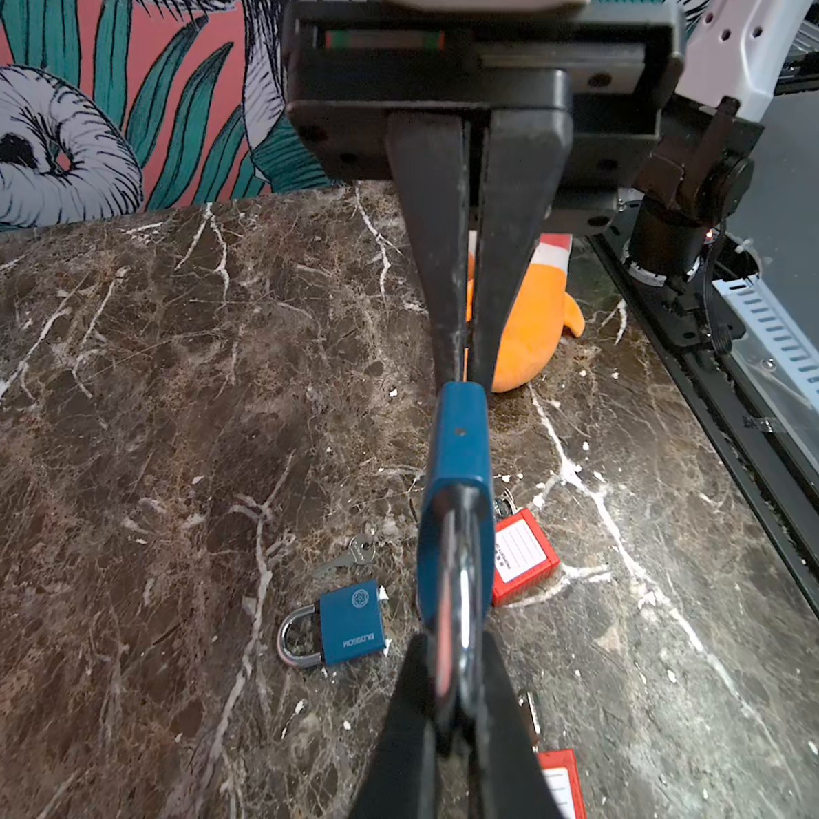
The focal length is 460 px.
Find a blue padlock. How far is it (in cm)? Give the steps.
Pixel: (351, 608)
Edge pixels: (276, 644), (381, 614)
Span in pixels = √((381 - 276)² + (644 - 614)²) = 109 px
True span ≈ 6.4 cm
Distance from the camera = focal length × true span / span in pixels = 460 × 6.4 / 109 = 27.0 cm
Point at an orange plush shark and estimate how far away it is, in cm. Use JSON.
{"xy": [544, 312], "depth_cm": 36.3}
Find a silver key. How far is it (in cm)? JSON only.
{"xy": [360, 556], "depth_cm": 30.6}
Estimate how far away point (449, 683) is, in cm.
6.8
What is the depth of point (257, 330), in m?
0.43
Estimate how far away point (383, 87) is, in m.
0.11
